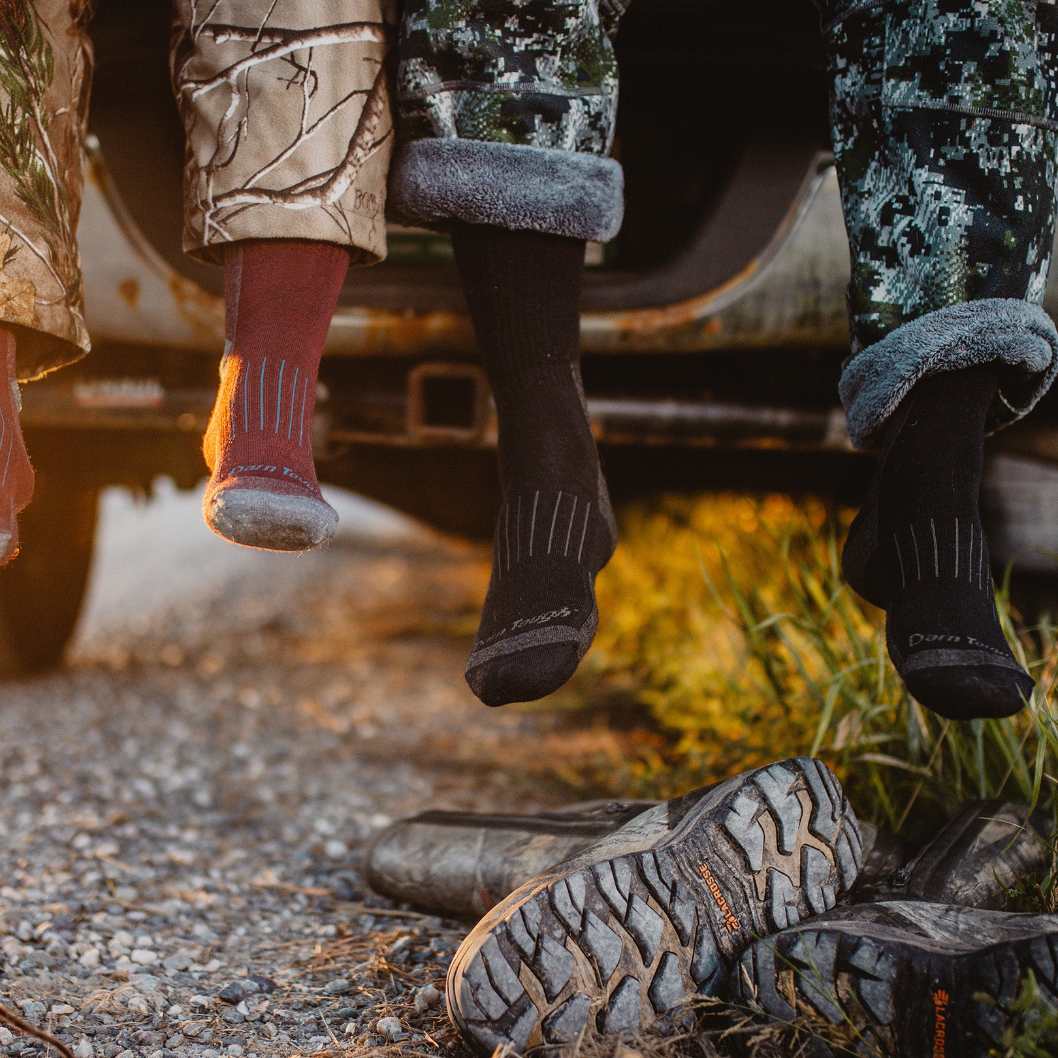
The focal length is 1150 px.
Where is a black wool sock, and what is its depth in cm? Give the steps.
Pixel: (537, 462)
Opposite edges: (526, 232), (545, 695)
Span in the image = √((545 - 526)² + (695 - 232)²) = 463 px
Actual span ≈ 36.3 cm
Distance = focal length × actual span / span in the image = 1150 × 36.3 / 463 = 90.2 cm
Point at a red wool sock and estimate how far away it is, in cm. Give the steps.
Pixel: (270, 396)
Opposite edges: (258, 546), (285, 241)
Span in the image = √((285 - 258)² + (546 - 241)²) = 306 px
Actual span ≈ 22.8 cm
Distance = focal length × actual span / span in the image = 1150 × 22.8 / 306 = 85.7 cm
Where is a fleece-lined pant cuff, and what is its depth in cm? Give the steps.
Pixel: (507, 189)
Opposite edges: (390, 177), (624, 198)
Span in the image = √((624 - 390)² + (198 - 177)²) = 235 px
Actual span ≈ 17.7 cm
Distance = focal length × actual span / span in the image = 1150 × 17.7 / 235 = 86.6 cm
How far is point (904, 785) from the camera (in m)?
1.059
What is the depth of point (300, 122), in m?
0.862
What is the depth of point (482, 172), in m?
0.860
